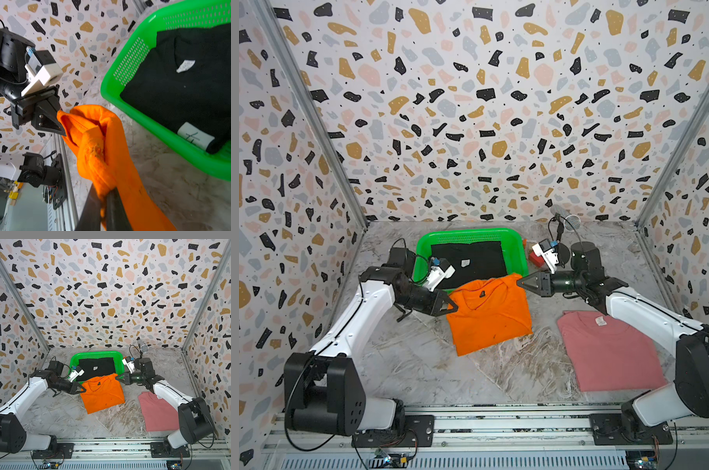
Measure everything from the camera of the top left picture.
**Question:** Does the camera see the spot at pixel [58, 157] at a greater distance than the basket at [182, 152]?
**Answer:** yes

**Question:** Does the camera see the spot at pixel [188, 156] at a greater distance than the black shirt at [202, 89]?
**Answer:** no

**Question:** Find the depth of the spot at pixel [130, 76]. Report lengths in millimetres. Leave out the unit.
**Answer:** 415

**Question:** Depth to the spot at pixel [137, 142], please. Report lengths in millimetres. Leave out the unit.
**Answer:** 340

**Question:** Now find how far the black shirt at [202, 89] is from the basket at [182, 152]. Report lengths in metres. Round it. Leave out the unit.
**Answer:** 0.14

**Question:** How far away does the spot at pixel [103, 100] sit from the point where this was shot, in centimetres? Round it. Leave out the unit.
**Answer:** 53

